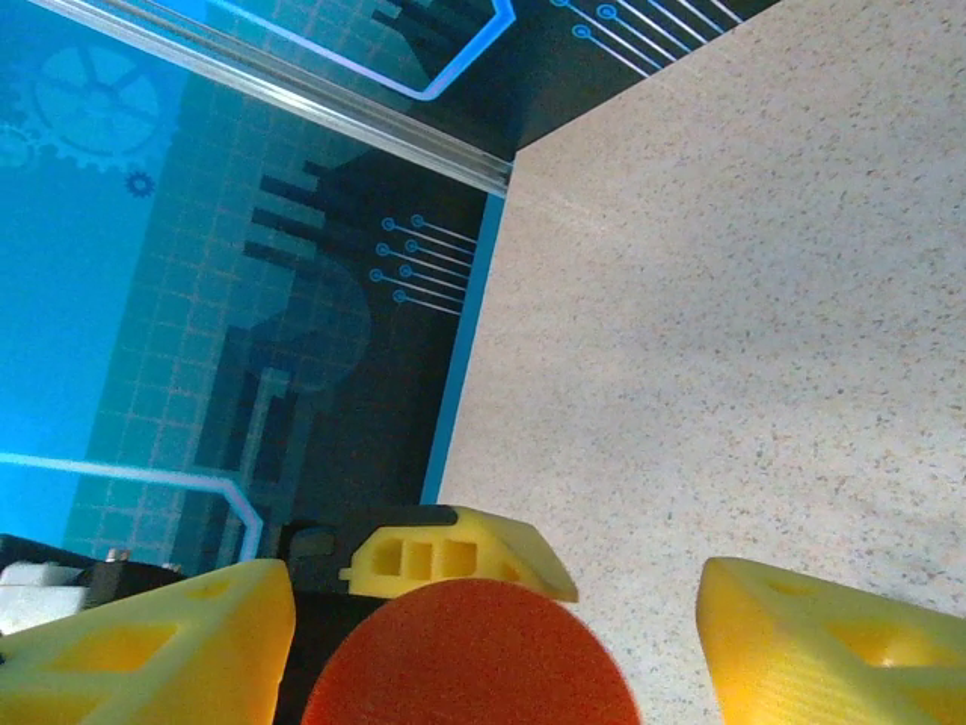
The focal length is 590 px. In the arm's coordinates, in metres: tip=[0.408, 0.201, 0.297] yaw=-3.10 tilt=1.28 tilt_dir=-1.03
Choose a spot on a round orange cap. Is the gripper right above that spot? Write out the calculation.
Round orange cap: pixel (471, 665)
Spot straight below the gripper: (493, 588)
Gap right in the picture ≈ 0.000 m
Gap up in the picture ≈ -0.011 m
Picture right, in the arm's axes = (cos(yaw), sin(yaw)) = (cos(-3.10), sin(-3.10)) = (-0.999, -0.042)
Picture up, in the arm's axes = (-sin(yaw), cos(yaw)) = (0.042, -0.999)
Move = gap right × picture right + gap up × picture up = 0.000 × (-0.999, -0.042) + (-0.011) × (0.042, -0.999) = (0.000, 0.011) m
New position = tip + move = (0.408, 0.201) + (0.000, 0.011) = (0.408, 0.212) m
Distance to move = √(0.000² + 0.011²) = 0.011 m
Lined up (within 0.02 m)? 0.011 < 0.02, so yes
